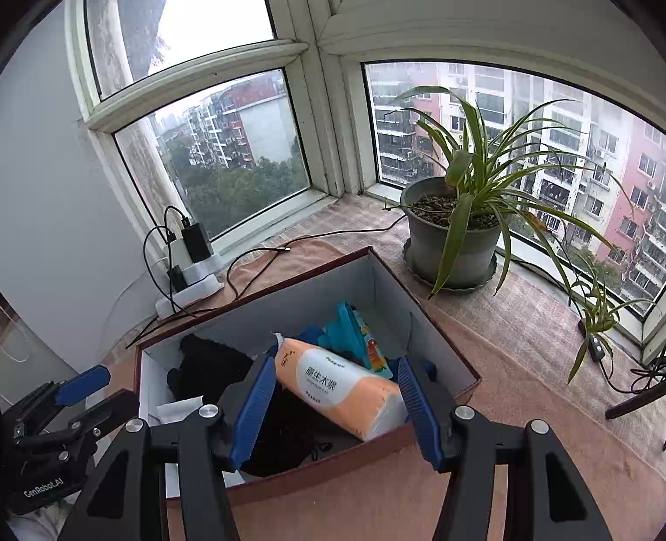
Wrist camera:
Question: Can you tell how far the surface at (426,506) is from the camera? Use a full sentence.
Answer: Looking through the camera, the surface at (426,506) is about 16.7 cm away.

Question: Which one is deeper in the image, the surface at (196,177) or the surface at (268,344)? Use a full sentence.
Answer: Between the surface at (268,344) and the surface at (196,177), the more distant from the lens is the surface at (196,177).

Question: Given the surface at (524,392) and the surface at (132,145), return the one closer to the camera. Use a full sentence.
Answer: Out of the surface at (524,392) and the surface at (132,145), closest to the camera is the surface at (524,392).

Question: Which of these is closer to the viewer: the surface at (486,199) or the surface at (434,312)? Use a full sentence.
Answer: Of the surface at (486,199) and the surface at (434,312), the lower depth value goes to the surface at (486,199).

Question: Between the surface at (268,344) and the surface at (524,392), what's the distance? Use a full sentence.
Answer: The vector from the surface at (268,344) to the surface at (524,392) has a length of 32.5 cm.

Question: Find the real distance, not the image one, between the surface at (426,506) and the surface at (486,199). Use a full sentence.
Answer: The distance separating the surface at (426,506) and the surface at (486,199) is roughly 34.8 cm.

